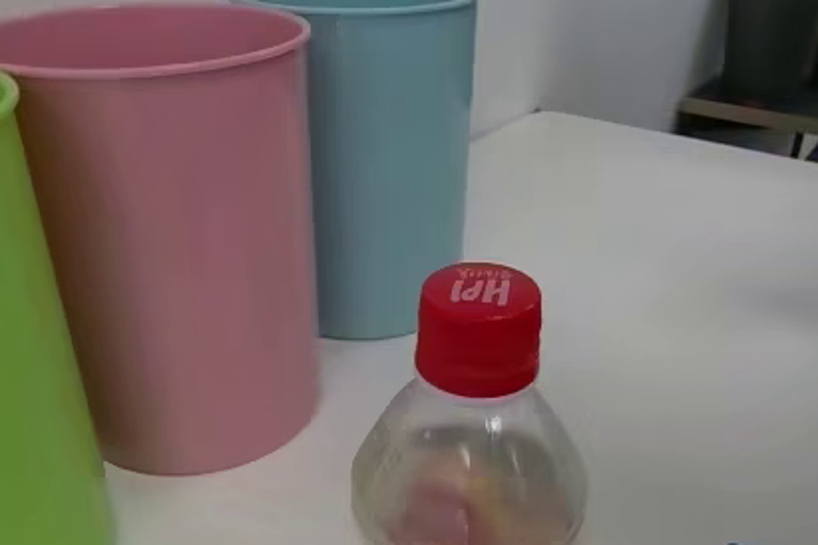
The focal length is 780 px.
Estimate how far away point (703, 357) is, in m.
0.55
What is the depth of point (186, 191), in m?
0.35
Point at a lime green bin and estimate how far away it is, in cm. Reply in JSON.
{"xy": [8, 390], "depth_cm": 29.0}
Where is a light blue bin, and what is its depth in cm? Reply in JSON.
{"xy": [379, 142], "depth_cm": 47.6}
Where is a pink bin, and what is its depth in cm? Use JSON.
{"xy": [156, 221], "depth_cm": 35.5}
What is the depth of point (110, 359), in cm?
40.0
